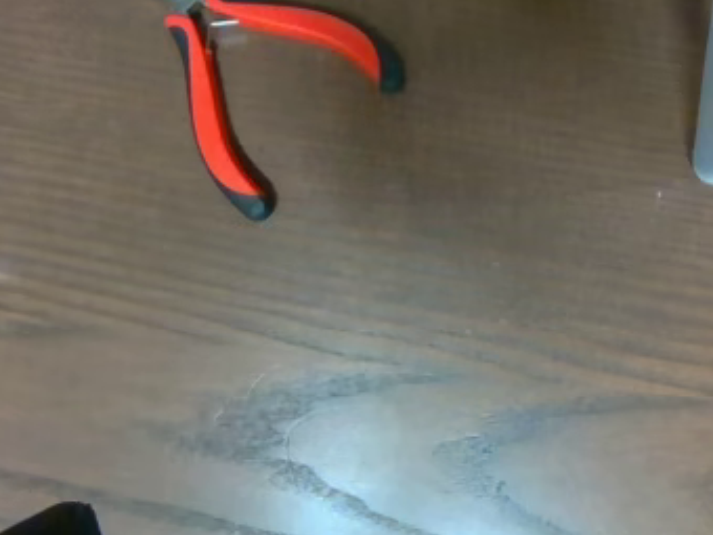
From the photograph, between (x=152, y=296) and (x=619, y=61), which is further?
(x=152, y=296)

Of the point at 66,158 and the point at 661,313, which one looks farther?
the point at 66,158

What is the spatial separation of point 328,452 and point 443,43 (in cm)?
16.8

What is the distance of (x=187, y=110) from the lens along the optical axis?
277 millimetres

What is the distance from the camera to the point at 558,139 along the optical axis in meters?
0.263

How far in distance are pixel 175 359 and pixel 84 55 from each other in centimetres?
12.2

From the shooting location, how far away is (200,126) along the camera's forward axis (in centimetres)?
27.0

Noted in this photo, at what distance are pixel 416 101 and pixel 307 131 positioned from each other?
0.044m

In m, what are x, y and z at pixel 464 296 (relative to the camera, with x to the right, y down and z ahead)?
(0.043, 0.012, 0.269)

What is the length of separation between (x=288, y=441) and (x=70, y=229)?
12.0 cm

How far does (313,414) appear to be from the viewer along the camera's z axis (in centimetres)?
27.7

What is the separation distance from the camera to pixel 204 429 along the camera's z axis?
281 mm

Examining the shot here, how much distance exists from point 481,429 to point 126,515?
0.490ft

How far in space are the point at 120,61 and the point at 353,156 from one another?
9.6 cm

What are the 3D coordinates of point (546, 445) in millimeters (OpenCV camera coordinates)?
(77, 73, 268)

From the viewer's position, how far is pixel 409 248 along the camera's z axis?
27.0 cm

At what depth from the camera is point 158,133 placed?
10.95 inches

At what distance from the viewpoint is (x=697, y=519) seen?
26.3cm

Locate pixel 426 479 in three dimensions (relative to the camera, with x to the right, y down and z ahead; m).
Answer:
(0.029, 0.087, 0.273)

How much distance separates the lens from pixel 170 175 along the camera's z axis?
0.278 meters
